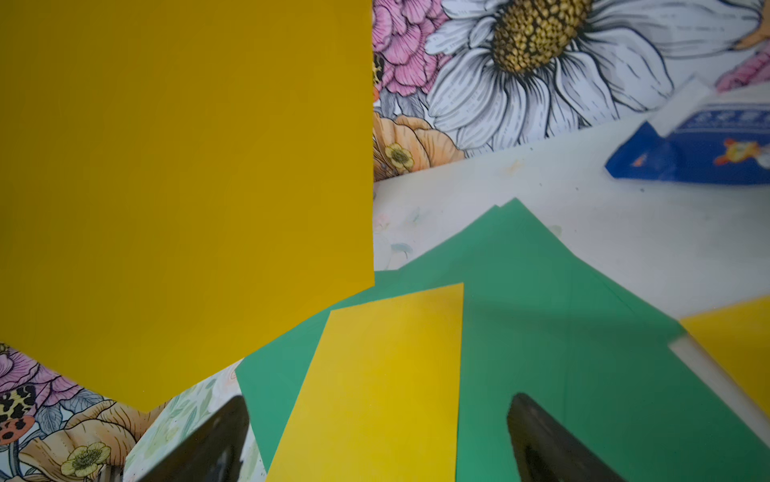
[request] does the yellow sheet at pixel [373, 420] fall within 4 in of gripper tips
Reply YES or NO.
[reply] NO
[request] State the distance between the gripper fingertips and the blue packet at pixel [694, 156]. Give it in inches. Just the number.
[reply] 11.3
[request] Depth estimate for the top green sheet at pixel [562, 338], please. Give it in inches. Just the number.
[reply] 8.0
[request] Could you tell me how far to the left or right the top green sheet at pixel [562, 338] is from the fingers, in inches?
[reply] 5.5 right
